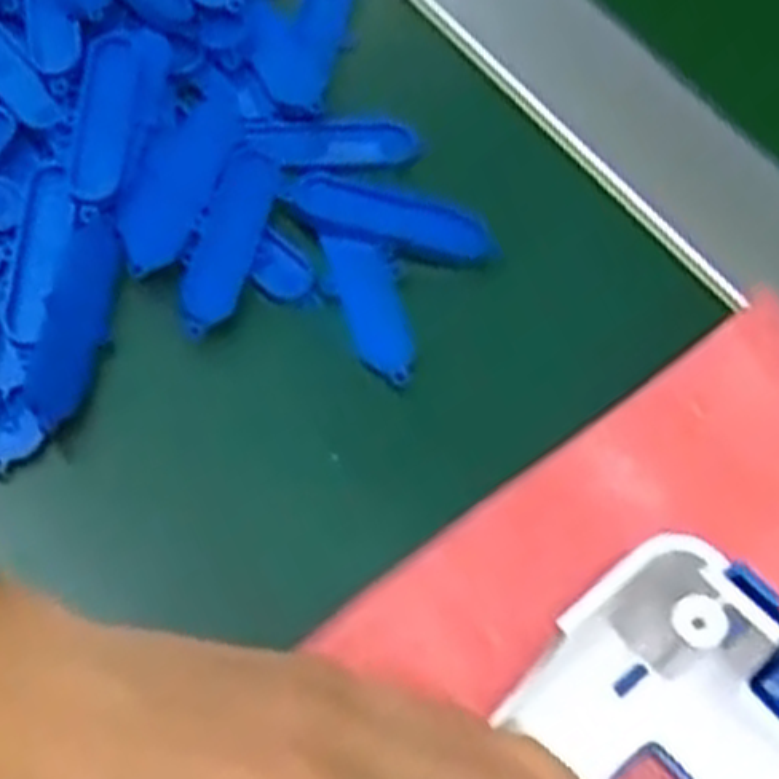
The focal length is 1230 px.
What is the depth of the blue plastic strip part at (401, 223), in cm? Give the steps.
Endpoints: (282, 196), (495, 251)
True size ~ 5.8 cm
Apparent size = sqrt((495 - 282)**2 + (251 - 196)**2) = 220 px
Depth = focal length * true size / apparent size = 1230 * 5.8 / 220 = 32.4 cm
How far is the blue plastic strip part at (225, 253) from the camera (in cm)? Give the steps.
Endpoints: (260, 154), (193, 332)
True size ~ 5.0 cm
Apparent size = sqrt((260 - 193)**2 + (332 - 154)**2) = 190 px
Depth = focal length * true size / apparent size = 1230 * 5.0 / 190 = 32.4 cm
